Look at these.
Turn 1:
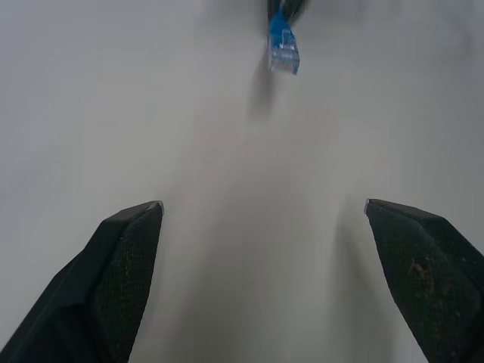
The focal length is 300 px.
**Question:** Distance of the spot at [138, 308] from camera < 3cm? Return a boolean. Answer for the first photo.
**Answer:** False

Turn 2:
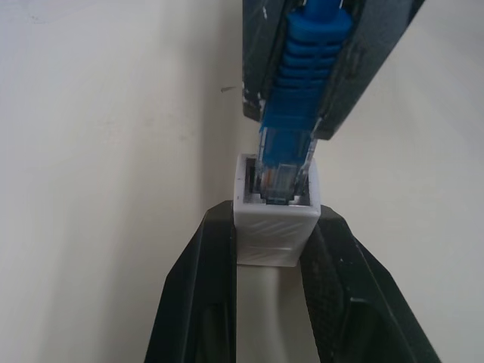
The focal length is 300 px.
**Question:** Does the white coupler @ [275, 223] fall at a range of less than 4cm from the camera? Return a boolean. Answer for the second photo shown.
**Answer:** False

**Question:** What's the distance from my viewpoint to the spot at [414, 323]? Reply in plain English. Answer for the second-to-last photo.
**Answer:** The picture puts the spot at [414, 323] at a depth of 7.3cm.

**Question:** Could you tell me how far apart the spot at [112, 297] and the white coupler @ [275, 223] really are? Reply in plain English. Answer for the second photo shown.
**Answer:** The estimated distance from the white coupler @ [275, 223] to the spot at [112, 297] is 5.7cm.

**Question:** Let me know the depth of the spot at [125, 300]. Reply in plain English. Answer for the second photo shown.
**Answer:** Measured from the camera, the spot at [125, 300] is 9.1cm away.

